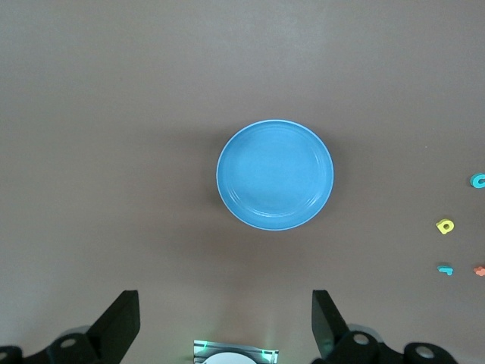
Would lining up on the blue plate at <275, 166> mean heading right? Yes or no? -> Yes
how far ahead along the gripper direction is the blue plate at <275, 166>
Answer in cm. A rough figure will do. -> Roughly 35 centimetres
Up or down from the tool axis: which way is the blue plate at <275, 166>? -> Up
